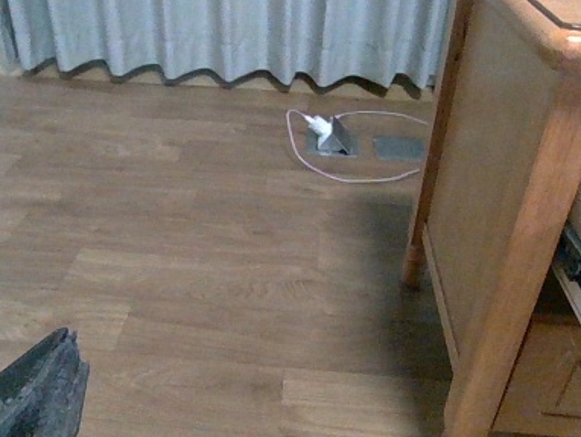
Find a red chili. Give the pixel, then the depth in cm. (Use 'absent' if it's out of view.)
absent
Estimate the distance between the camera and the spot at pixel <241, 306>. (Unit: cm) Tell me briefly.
94.1 cm from the camera.
